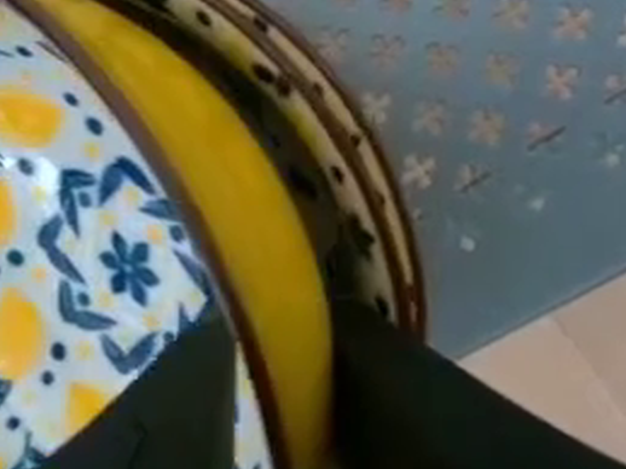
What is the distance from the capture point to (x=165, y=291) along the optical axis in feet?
0.421

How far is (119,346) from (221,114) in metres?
0.059

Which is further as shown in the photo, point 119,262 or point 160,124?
point 119,262

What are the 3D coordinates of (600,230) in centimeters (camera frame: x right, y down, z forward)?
(5.5, -0.1, 16.1)

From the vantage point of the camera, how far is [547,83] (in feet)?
0.514

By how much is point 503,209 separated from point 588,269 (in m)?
0.020

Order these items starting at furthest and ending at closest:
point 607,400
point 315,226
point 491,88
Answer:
point 607,400
point 491,88
point 315,226

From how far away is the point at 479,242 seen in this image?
6.52 inches

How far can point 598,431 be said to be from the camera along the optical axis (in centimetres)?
30.9

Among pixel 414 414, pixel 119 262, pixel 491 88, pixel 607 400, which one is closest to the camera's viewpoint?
pixel 414 414

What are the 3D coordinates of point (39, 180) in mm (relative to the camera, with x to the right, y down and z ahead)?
(-49, -10, 133)

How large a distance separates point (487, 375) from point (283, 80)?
0.241 metres

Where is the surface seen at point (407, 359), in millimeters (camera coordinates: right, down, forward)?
(10, 14, 88)

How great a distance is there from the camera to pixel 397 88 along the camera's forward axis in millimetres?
162

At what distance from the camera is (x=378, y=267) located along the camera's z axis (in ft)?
0.330

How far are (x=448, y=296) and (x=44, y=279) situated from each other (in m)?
0.083

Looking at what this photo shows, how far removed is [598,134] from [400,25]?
4.3cm

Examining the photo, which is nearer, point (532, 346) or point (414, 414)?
point (414, 414)

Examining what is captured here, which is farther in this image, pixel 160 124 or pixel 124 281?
pixel 124 281

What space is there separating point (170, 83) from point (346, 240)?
3.0 centimetres

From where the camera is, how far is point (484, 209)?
164mm

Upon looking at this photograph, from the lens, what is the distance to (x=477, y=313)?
0.556ft

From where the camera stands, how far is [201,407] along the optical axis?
7.3cm
